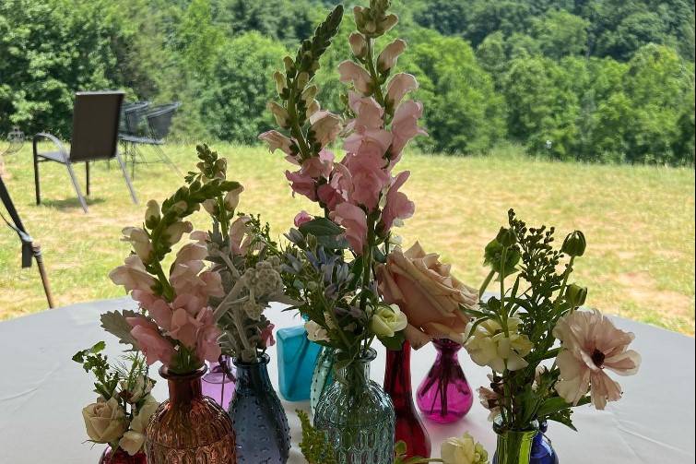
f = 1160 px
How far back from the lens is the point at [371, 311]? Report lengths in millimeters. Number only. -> 1337
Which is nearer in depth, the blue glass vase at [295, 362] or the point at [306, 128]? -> point at [306, 128]
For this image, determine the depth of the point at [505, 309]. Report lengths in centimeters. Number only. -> 129.0
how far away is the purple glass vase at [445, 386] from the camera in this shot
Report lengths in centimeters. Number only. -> 167.7
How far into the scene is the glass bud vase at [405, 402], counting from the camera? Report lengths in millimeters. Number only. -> 1522
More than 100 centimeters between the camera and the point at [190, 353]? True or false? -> true
